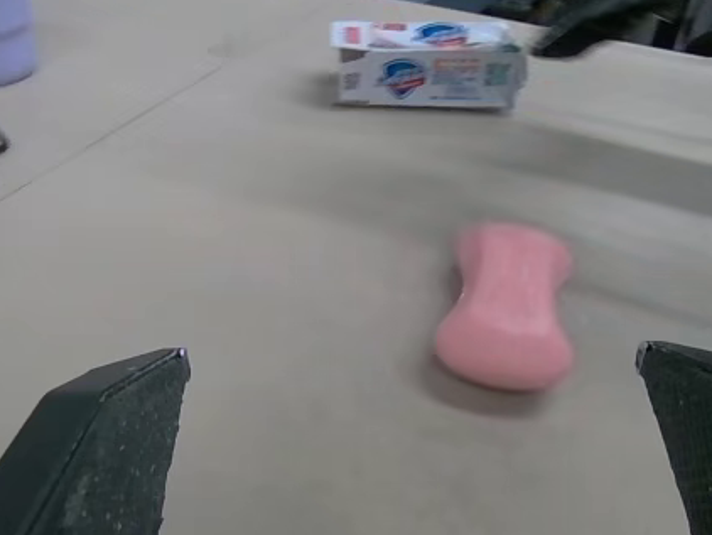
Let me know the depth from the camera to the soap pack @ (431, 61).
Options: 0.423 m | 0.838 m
0.423 m
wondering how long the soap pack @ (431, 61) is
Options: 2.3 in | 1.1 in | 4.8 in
4.8 in
